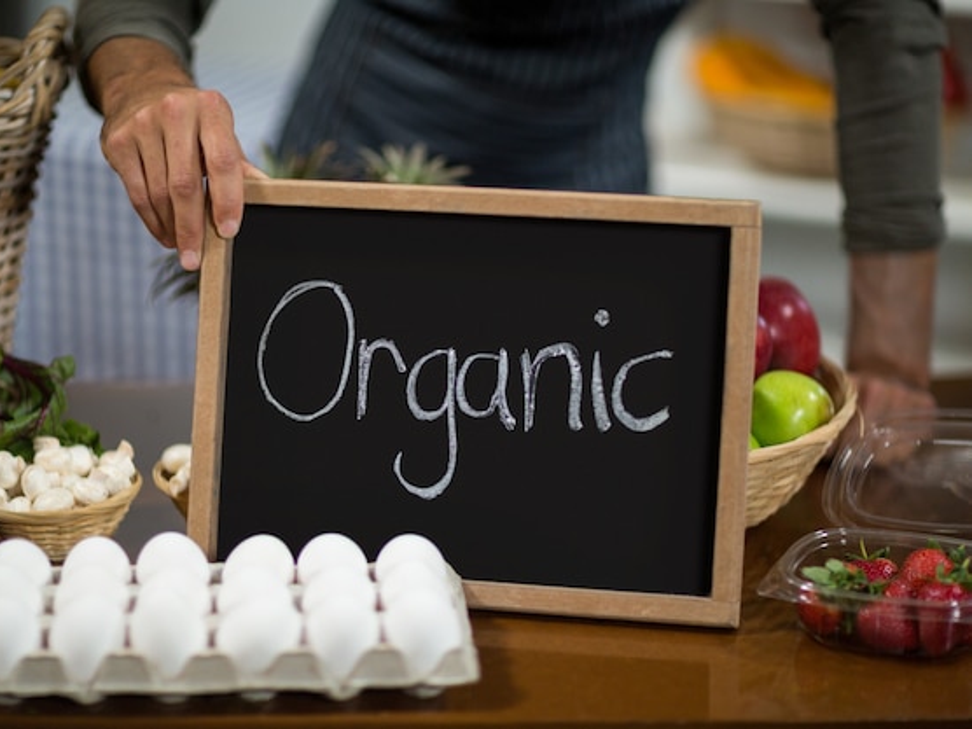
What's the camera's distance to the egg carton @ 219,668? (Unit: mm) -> About 1264 mm.
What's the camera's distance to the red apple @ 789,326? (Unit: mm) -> About 1636 mm.
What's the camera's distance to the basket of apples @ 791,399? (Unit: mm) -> About 1542 mm.
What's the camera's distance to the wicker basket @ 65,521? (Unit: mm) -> About 1439 mm.
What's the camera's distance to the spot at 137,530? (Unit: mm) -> About 1532 mm.
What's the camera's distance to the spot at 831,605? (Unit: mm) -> About 1356 mm.
